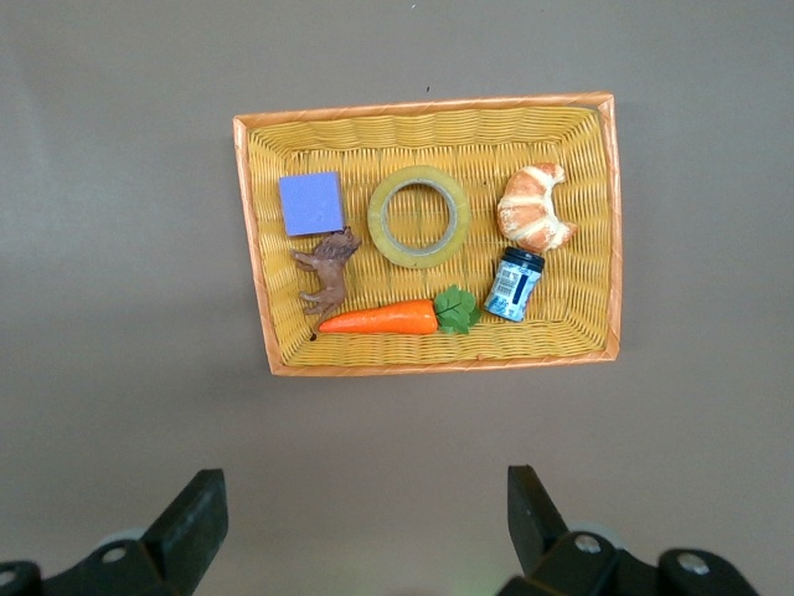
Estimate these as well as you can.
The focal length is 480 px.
Q: If one were laid flat on top of the other, which could end up completely hidden from above, the tape or the yellow basket near <475, 139>? Return JSON.
A: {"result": "the tape"}
Q: Does the yellow basket near <475, 139> need a bigger clear spot on the shelf than the tape before the robot sets it down? Return JSON.
A: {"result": "yes"}
